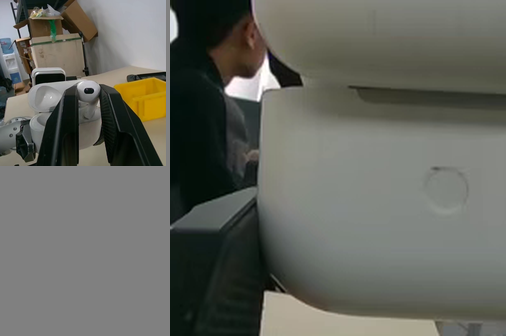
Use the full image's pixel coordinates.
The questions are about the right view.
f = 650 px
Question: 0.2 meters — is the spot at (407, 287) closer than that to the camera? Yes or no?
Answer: Yes

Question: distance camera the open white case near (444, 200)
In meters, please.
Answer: Approximately 0.086 meters

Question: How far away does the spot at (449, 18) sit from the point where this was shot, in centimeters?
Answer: Approximately 7.5 centimeters

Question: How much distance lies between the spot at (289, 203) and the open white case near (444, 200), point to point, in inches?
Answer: Approximately 0.8 inches

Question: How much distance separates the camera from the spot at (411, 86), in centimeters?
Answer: Approximately 8.3 centimeters

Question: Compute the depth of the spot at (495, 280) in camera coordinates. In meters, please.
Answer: Approximately 0.085 meters

